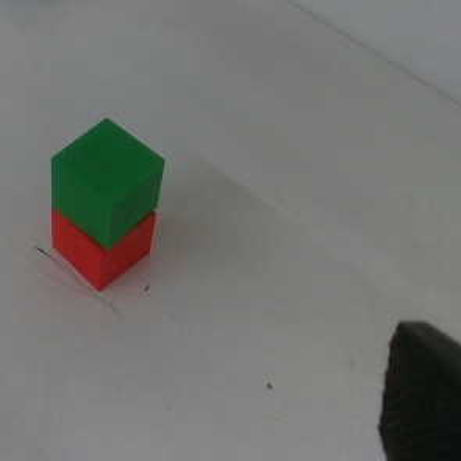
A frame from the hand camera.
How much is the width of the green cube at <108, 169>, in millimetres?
approx. 67 millimetres
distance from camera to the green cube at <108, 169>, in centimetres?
approx. 42 centimetres
